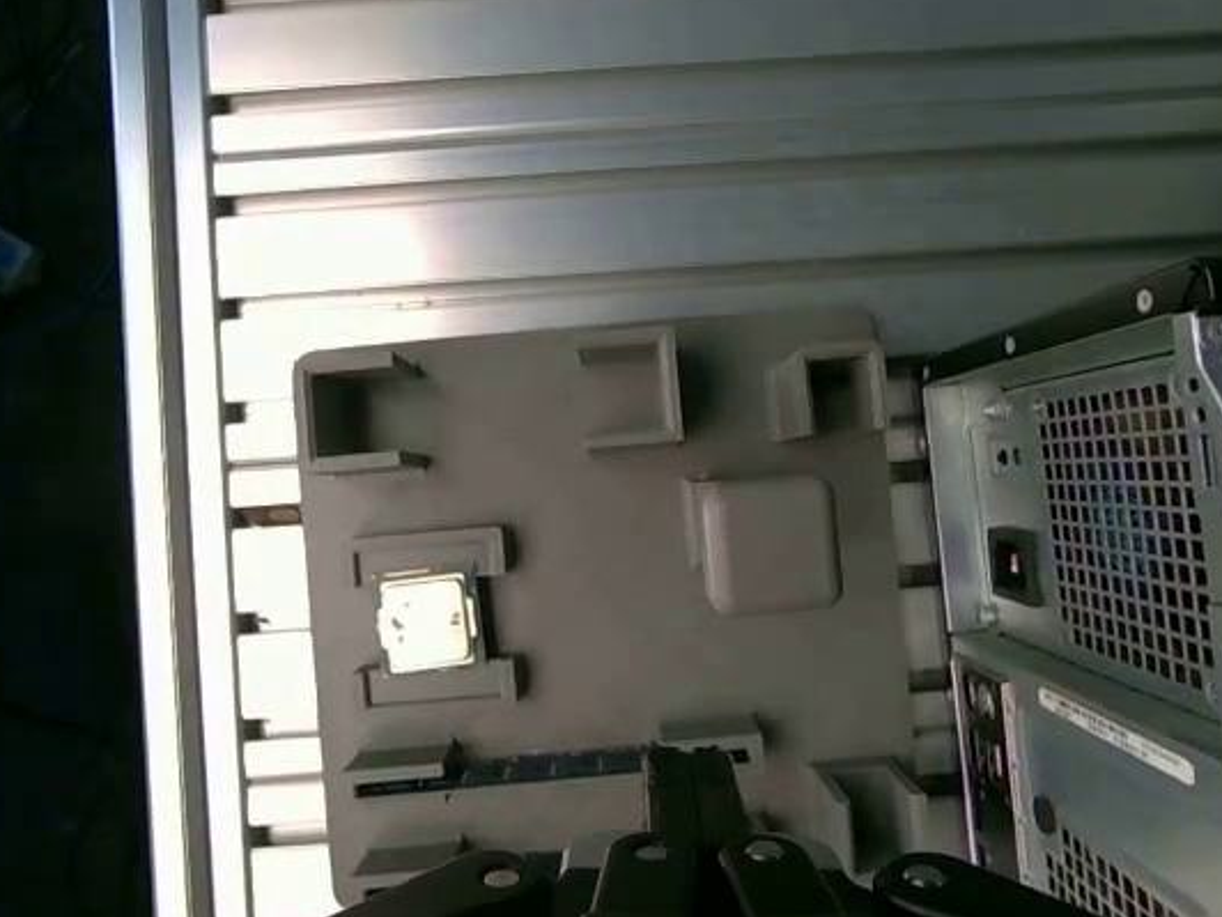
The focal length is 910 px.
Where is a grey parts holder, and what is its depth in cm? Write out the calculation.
Location: (678, 575)
Edge pixels: (312, 632), (896, 585)
Size in the image = sqrt((896 - 312)^2 + (632 - 585)^2) = 586 px
Real size: about 21.7 cm
Depth = focal length * real size / size in the image = 910 * 21.7 / 586 = 33.7 cm
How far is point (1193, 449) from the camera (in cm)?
18.2
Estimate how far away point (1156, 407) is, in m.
0.218
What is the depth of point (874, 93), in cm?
35.2
